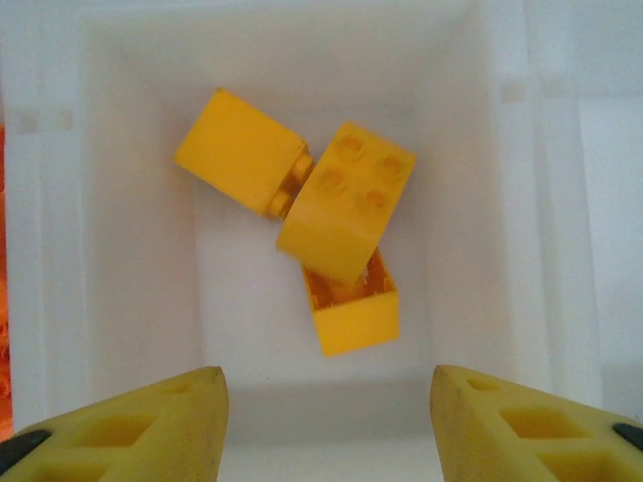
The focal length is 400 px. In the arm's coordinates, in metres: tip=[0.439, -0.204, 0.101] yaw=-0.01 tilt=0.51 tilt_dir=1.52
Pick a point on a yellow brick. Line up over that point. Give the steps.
Yellow brick: at (356, 315)
Where the gripper would land: (325, 343)
Gap right in the image ≈ 0.012 m
Gap up in the image ≈ 0.011 m
Image right, in the arm's axes = (cos(yaw), sin(yaw)) = (cos(-0.01), sin(-0.01)) = (1.000, -0.010)
Image up, in the arm's axes = (-sin(yaw), cos(yaw)) = (0.010, 1.000)
Move = gap right × image right + gap up × image up = 0.012 × (1.000, -0.010) + 0.011 × (0.010, 1.000) = (0.012, 0.011) m
New position = tip + move = (0.439, -0.204) + (0.012, 0.011) = (0.451, -0.193) m
Distance to move = √(0.012² + 0.011²) = 0.016 m
Lined up already (within 0.02 m)? 0.016 < 0.02, so yes
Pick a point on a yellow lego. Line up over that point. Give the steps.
Yellow lego: at (235, 148)
Where the gripper would land: (325, 343)
Gap right in the image ≈ -0.030 m
Gap up in the image ≈ 0.071 m
Image right, in the arm's axes = (cos(yaw), sin(yaw)) = (cos(-0.01), sin(-0.01)) = (1.000, -0.010)
Image up, in the arm's axes = (-sin(yaw), cos(yaw)) = (0.010, 1.000)
Move = gap right × image right + gap up × image up = -0.030 × (1.000, -0.010) + 0.071 × (0.010, 1.000) = (-0.029, 0.071) m
New position = tip + move = (0.439, -0.204) + (-0.029, 0.071) = (0.410, -0.133) m
Distance to move = √((-0.029)² + 0.071²) = 0.077 m
Lined up already (within 0.02 m)? 0.077 ≥ 0.02, so no
